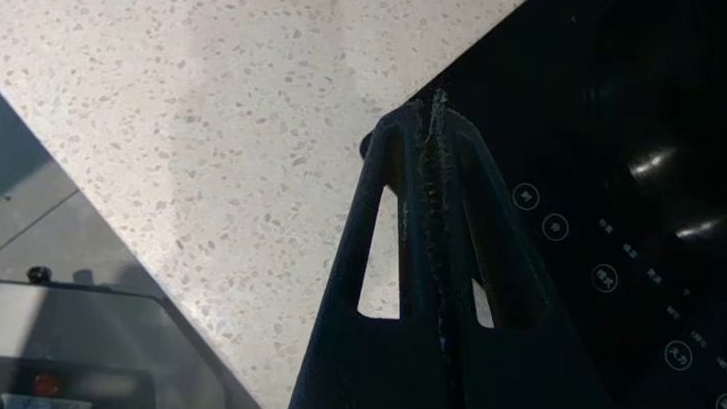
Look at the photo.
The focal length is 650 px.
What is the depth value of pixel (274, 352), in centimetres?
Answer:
Approximately 26.6 cm.
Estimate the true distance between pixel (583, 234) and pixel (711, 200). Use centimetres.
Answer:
Approximately 6.3 cm.
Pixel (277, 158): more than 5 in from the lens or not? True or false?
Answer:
True.
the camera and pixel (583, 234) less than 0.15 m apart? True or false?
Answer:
False.
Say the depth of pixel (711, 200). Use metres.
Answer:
Approximately 0.289 m.
